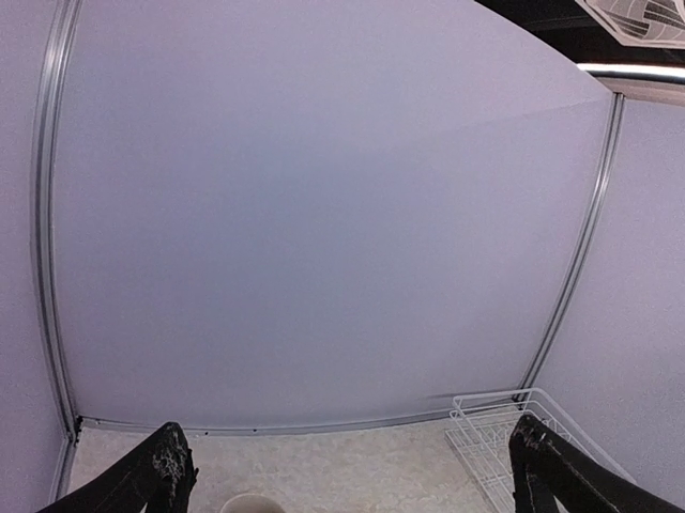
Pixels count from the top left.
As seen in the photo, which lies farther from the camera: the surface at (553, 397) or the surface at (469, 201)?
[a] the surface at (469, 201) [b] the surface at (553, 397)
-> [b]
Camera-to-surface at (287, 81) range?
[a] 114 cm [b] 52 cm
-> [b]
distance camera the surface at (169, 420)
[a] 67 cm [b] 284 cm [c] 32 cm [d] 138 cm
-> [a]
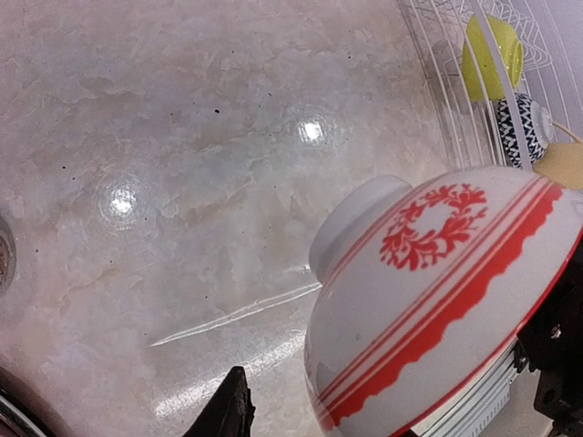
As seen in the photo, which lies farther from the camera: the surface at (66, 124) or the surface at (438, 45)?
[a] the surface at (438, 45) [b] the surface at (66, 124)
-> [a]
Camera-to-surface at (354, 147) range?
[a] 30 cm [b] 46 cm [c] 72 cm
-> [a]
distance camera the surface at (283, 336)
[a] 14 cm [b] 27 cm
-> [b]
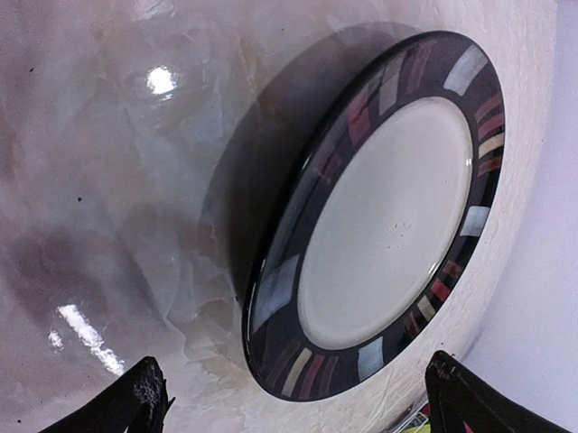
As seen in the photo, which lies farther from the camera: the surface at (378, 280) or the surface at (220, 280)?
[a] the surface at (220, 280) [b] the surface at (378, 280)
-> [b]
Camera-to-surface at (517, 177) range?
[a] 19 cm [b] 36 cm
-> [b]
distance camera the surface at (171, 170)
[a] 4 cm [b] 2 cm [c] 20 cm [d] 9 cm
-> [d]
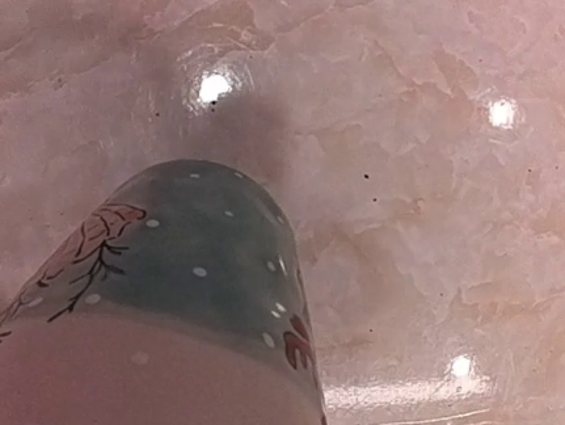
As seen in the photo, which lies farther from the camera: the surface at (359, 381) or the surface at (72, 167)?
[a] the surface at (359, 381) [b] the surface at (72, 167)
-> [a]
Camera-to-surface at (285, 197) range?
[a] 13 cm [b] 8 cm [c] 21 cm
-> [c]
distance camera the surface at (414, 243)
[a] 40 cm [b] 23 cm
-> [b]
